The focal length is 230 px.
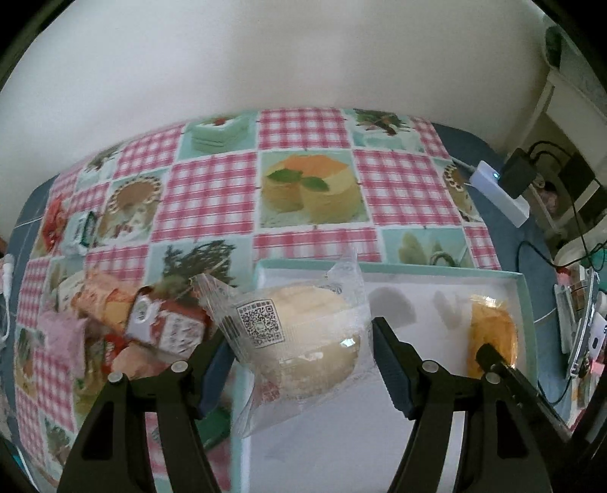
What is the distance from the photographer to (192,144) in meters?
0.273

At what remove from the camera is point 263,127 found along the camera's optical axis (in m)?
0.282

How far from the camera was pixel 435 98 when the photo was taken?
0.291 metres

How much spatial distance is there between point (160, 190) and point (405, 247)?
29.8 centimetres

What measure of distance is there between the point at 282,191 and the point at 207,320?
15.3 centimetres

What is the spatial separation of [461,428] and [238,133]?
43.0cm

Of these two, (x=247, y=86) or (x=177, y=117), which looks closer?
(x=247, y=86)

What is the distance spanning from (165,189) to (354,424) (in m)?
0.323

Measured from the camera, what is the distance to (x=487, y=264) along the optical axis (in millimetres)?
211

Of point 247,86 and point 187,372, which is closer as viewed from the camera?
point 187,372

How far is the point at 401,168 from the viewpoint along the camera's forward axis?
0.876ft

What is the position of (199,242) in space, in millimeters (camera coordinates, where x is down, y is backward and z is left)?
(-18, -218, 103)

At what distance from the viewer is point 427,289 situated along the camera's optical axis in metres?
0.195

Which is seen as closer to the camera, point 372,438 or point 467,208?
point 372,438

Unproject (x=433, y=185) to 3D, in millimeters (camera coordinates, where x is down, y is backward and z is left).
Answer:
(-98, -259, -170)

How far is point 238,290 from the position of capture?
0.650 ft

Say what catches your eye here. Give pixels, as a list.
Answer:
- clear-wrapped pale round bun (303, 334)

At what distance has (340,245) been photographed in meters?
0.218
